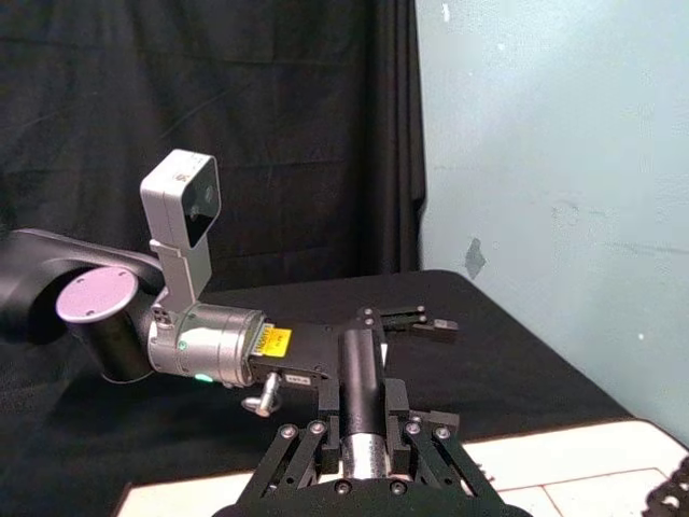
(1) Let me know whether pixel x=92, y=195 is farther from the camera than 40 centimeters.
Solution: Yes.
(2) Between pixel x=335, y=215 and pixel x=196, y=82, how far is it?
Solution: About 38.6 centimeters.
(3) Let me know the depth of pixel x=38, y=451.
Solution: 41.2 centimeters or so.
